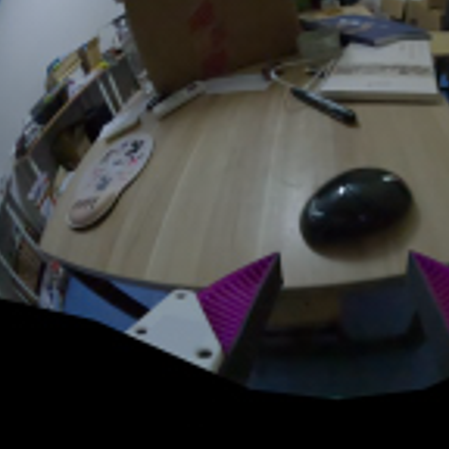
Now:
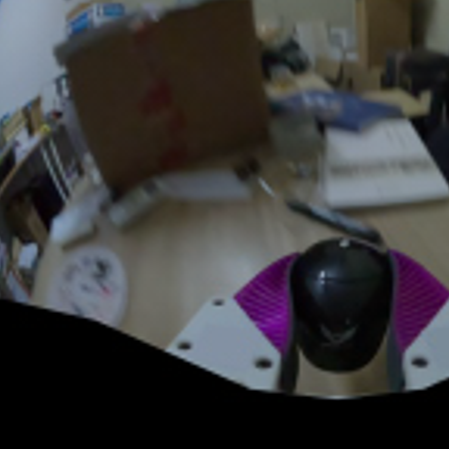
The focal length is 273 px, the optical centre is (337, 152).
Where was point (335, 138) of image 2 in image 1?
[353, 49]
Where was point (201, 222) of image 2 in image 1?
[223, 107]
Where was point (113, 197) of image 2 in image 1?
[160, 98]
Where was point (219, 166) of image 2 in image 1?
[252, 71]
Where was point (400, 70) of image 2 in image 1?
out of view
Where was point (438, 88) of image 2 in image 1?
out of view
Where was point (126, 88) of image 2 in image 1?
[175, 10]
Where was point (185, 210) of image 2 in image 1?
[214, 100]
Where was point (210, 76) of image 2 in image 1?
out of view
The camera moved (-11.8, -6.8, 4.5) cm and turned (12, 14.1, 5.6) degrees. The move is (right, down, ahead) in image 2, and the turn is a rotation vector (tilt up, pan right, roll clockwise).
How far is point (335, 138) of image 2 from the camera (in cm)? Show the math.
Match in image 1: (353, 49)
Lens distortion: too large to triangulate
Depth ≈ 52.8 cm
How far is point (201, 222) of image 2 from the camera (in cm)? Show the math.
Match in image 1: (223, 107)
Lens distortion: too large to triangulate
Depth ≈ 36.3 cm
